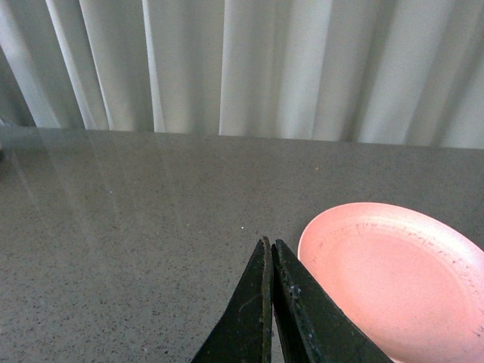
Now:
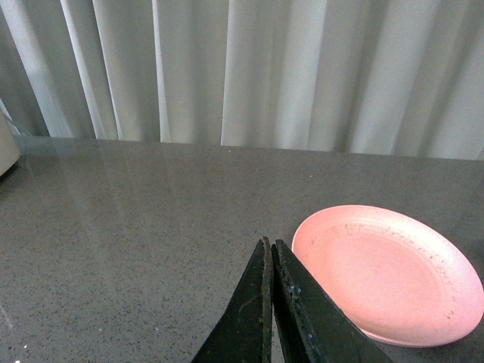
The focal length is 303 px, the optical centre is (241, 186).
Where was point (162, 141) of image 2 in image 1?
[156, 131]
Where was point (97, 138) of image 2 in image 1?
[86, 127]
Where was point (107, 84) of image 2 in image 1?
[94, 69]
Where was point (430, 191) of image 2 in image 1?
[447, 185]
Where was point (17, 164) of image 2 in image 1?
[1, 157]
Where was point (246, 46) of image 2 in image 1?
[246, 25]
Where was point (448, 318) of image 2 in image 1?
[478, 335]
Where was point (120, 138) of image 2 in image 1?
[111, 126]
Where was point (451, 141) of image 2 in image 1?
[468, 129]
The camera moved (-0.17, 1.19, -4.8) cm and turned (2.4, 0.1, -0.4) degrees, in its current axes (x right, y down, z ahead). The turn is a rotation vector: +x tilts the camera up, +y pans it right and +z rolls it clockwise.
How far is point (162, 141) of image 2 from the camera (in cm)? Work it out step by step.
Match in image 1: (156, 131)
Lens distortion: small
Without the rotation = (156, 131) rotated by (-2.4, -0.1, 0.4) degrees = (156, 143)
Shift in x = 156 - 162 = -6 px, too small to triangulate
Depth: about 75.4 cm
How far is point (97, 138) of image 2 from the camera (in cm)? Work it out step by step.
Match in image 1: (86, 127)
Lens distortion: small
Without the rotation = (86, 127) rotated by (-2.4, -0.1, 0.4) degrees = (87, 139)
Shift in x = 87 - 97 = -10 px
Pixels from centre = 87 - 241 = -154 px
Depth = (focal length * move right - pixels from centre * move ahead) / shift = (303 * (-0.17) - (-154) * (-4.8)) / (-10) = (-51.51 - 739.2) / (-10) = -790.71 / (-10) = 79.1 cm
